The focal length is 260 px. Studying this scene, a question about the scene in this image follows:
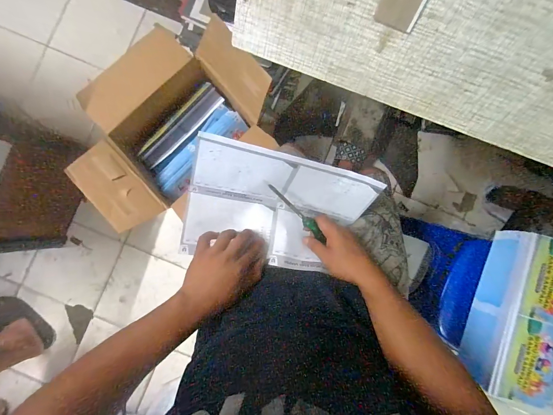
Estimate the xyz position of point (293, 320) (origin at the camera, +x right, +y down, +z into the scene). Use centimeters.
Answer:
(2.6, 17.2, 40.2)

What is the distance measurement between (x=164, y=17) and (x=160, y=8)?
0.104 feet

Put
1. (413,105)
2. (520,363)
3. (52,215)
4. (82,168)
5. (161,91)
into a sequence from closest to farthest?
(413,105)
(520,363)
(82,168)
(161,91)
(52,215)

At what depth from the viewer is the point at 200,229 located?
17.77 inches

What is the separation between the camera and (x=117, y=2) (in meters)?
1.078

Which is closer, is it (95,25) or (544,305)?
(544,305)

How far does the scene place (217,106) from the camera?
0.804 meters

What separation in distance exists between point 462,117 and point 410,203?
74.7 centimetres

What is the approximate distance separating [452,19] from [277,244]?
36.2 cm

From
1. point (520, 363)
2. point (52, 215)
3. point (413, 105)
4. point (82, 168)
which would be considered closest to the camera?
point (413, 105)

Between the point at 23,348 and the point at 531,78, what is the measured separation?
152.3cm

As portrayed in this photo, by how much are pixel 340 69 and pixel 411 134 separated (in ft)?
2.755

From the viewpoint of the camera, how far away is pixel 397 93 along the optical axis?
1.084 feet

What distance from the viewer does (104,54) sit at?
1067mm

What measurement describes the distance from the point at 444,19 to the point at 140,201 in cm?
67.8

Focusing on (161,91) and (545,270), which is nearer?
(545,270)

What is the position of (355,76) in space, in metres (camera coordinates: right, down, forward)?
(0.100, -0.165, 0.331)

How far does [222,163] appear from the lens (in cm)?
40.4

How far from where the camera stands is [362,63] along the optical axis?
319 mm

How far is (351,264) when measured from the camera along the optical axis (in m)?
0.395

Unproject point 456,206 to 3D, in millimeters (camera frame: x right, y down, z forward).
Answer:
(720, -6, 1053)

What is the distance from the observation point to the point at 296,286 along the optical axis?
42.4cm

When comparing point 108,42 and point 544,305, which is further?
point 108,42
